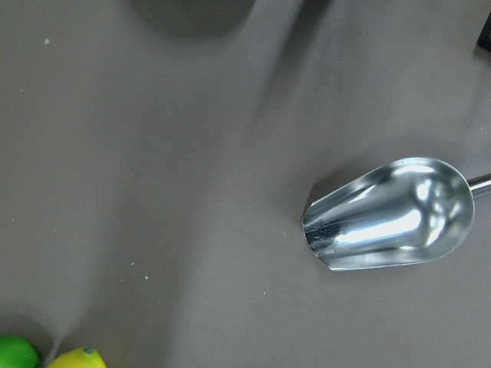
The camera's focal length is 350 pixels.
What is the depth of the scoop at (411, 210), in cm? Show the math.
Physical size ≈ 15.3 cm
Endpoints: (302, 222), (474, 204)
Size in pixels = √((474 − 302)² + (222 − 204)²) = 173 px
Distance from the camera = focal length × physical size ÷ size in pixels = 350 × 15.3 ÷ 173 = 31.0 cm
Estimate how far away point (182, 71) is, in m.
0.345
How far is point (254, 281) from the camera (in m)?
0.357
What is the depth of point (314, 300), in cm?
36.0
